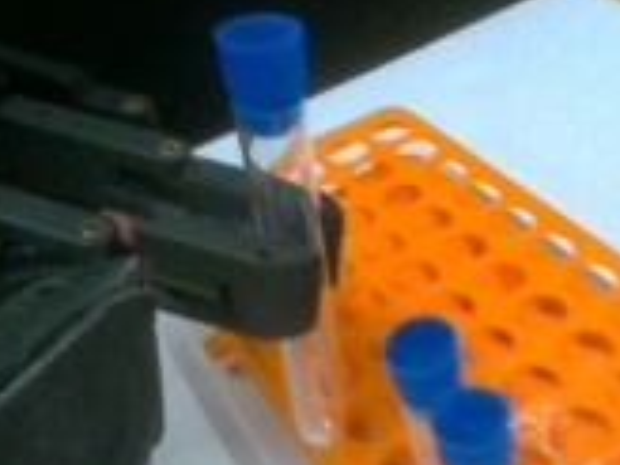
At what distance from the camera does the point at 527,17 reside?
534 mm

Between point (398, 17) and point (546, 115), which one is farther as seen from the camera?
point (398, 17)

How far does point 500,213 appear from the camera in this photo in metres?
0.311

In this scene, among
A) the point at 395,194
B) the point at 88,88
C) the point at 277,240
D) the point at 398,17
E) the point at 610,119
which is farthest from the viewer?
the point at 398,17

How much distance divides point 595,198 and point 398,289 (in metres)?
0.136

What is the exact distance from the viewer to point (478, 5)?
4.514 feet

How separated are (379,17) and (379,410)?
107.6cm

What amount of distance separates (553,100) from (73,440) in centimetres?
41.7

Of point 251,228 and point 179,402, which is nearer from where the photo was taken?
point 251,228

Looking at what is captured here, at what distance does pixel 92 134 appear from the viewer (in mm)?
213

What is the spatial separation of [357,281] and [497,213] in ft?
0.199

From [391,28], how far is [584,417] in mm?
1111

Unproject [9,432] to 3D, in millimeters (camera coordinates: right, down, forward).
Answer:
(-22, 15, 67)

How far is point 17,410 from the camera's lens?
0.068 meters

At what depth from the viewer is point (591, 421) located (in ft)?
0.756

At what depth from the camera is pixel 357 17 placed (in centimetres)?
122.8

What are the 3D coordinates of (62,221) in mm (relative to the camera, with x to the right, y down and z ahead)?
(-49, -2, 180)

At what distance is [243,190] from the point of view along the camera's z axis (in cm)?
20.4

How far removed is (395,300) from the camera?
288mm

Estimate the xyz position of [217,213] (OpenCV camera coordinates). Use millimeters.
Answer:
(-21, -5, 208)

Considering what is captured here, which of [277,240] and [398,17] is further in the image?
[398,17]

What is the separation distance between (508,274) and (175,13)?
0.856 m

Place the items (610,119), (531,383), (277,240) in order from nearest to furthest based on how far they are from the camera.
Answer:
(277,240), (531,383), (610,119)
